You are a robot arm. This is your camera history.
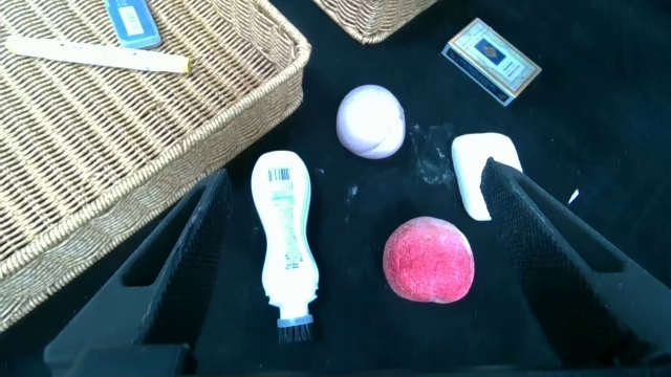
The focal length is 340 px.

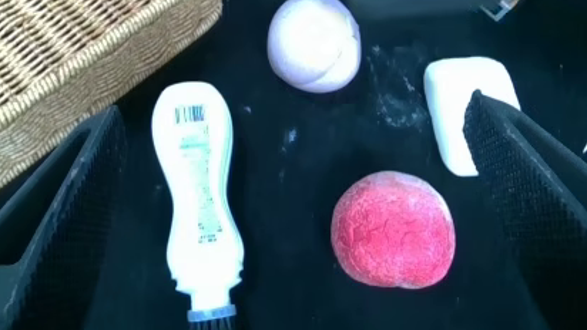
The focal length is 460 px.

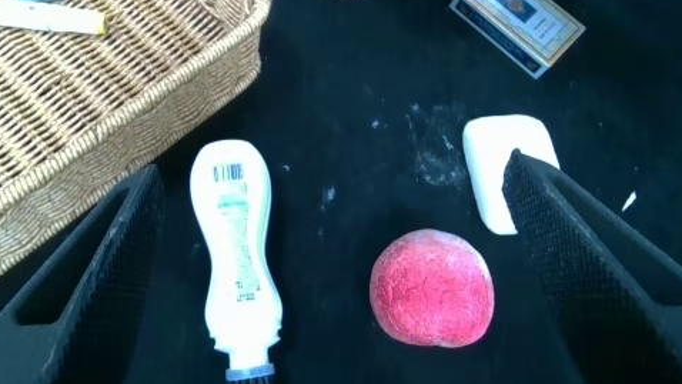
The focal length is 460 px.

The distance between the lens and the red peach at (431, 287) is 244 mm.
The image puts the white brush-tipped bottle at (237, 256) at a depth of 253 mm.
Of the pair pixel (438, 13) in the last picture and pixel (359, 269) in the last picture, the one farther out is pixel (438, 13) in the last picture.
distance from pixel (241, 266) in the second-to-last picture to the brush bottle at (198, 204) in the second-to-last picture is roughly 42 mm
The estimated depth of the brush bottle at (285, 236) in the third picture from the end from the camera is 257 mm.
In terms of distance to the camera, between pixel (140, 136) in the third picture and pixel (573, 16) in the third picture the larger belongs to pixel (573, 16) in the third picture.
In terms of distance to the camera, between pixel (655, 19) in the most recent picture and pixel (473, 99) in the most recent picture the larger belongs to pixel (655, 19) in the most recent picture.
